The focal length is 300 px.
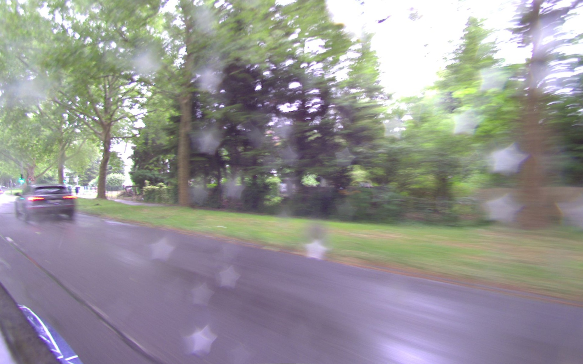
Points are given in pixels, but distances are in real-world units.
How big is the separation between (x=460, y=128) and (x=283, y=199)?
33.6 feet

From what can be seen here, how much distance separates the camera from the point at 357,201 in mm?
14372

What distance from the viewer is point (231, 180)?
28.5 metres

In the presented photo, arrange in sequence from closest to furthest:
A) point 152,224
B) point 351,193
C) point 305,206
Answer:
1. point 152,224
2. point 351,193
3. point 305,206

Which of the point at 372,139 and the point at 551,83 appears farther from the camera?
the point at 372,139

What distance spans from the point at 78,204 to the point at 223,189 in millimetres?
11391

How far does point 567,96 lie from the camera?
553 inches

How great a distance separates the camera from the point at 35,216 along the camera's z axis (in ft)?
39.9

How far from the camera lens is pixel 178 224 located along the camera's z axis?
10.2 m

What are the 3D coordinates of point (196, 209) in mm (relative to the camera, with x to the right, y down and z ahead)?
(-4837, 1456, 16100)

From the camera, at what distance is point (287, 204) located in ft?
60.6

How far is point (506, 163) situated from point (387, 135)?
5.23 meters

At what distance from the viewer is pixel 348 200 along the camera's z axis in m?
16.2

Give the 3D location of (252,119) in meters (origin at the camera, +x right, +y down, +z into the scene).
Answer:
(-2.11, -3.69, 18.56)

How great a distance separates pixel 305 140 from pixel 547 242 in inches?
561

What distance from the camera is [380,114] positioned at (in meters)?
16.6

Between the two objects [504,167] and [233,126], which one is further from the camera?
[233,126]

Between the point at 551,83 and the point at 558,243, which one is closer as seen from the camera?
the point at 558,243

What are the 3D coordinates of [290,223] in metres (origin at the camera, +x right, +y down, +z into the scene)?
(0.11, 1.29, 9.38)

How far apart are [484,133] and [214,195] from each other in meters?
18.4

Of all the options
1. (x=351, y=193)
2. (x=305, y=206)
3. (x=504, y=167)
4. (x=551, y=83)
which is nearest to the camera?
(x=551, y=83)

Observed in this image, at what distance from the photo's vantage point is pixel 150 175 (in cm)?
3273

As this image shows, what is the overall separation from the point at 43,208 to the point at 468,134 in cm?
2006
